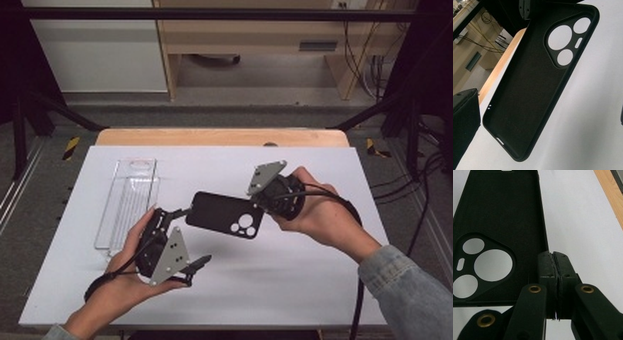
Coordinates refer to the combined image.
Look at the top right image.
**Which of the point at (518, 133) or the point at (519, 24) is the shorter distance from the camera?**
The point at (518, 133).

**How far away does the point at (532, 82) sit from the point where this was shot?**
17.3 centimetres.

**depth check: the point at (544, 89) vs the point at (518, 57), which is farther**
The point at (518, 57).

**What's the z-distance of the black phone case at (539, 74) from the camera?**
17.0 centimetres.

